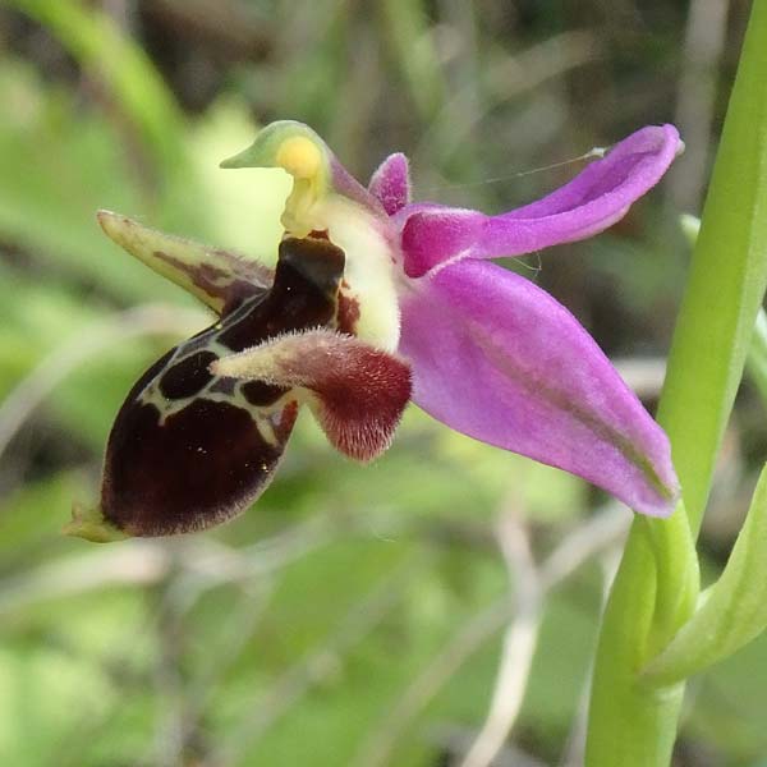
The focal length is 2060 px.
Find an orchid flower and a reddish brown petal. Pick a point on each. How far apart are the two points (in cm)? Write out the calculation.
Orchid flower: pixel (376, 341), depth ≈ 8.2 cm
Reddish brown petal: pixel (335, 384), depth ≈ 8.0 cm
Gap in the image plane ≈ 0.2 cm
Depth gap = 8.2 - 8.0 = 0.2 cm
Distance = √(gap in the image plane² + depth gap²) = √(0.2² + 0.2²) = 0.3 cm
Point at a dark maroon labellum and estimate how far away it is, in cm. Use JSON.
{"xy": [214, 417], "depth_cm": 8.1}
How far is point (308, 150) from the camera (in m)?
0.083
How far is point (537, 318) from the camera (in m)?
0.080
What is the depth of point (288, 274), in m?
0.082
